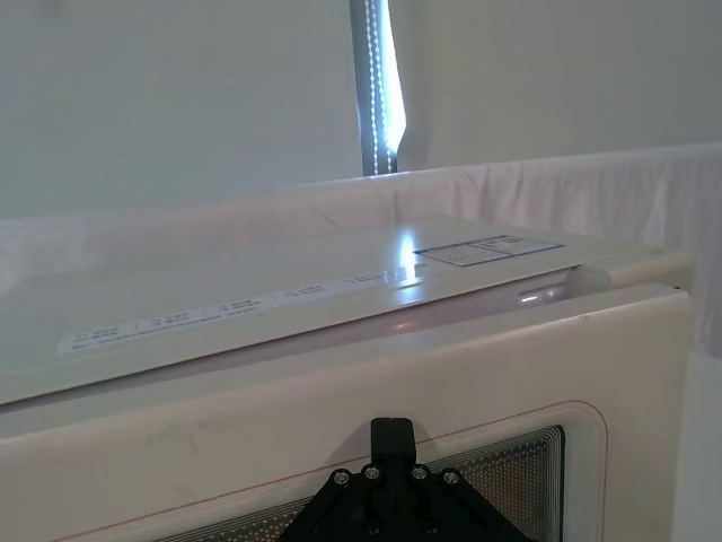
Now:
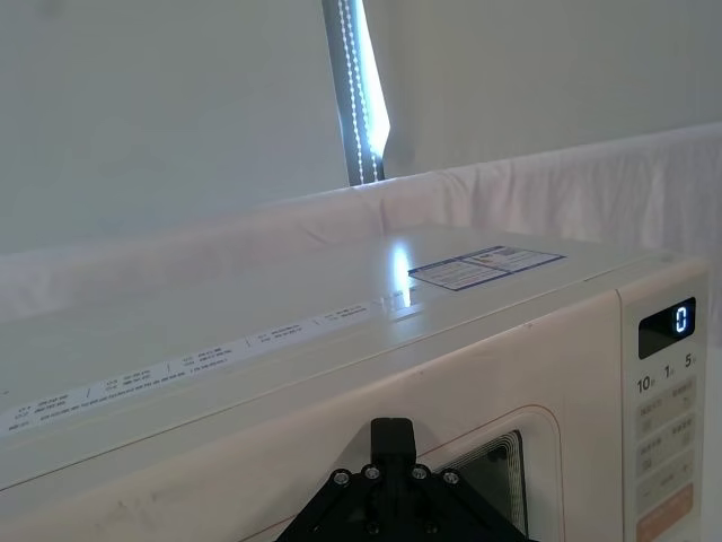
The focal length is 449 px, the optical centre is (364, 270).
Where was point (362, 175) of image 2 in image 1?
[376, 168]
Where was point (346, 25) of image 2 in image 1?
[371, 24]
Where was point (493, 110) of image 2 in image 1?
[506, 114]
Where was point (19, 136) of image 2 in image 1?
[55, 109]
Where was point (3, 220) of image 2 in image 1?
[34, 188]
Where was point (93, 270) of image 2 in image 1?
[123, 236]
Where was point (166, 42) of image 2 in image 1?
[198, 28]
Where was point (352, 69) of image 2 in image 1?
[374, 66]
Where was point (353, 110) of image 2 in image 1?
[372, 105]
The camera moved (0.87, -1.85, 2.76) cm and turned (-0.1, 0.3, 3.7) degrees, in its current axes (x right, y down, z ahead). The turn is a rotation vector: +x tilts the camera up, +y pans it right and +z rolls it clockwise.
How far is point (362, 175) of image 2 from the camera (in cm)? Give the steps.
Same point in image 1: (376, 168)
Lens distortion: small
Without the rotation = (376, 168) rotated by (0.1, -0.3, -3.7) degrees = (367, 167)
Disparity in y = 167 - 175 = -8 px, too small to triangulate
Depth by eye: about 76.9 cm
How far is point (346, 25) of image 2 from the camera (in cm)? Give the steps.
Same point in image 1: (371, 24)
Lens distortion: small
Without the rotation = (371, 24) rotated by (0.1, -0.3, -3.7) degrees = (353, 23)
Disparity in x = 353 - 346 = 7 px, too small to triangulate
Depth by eye: about 70.6 cm
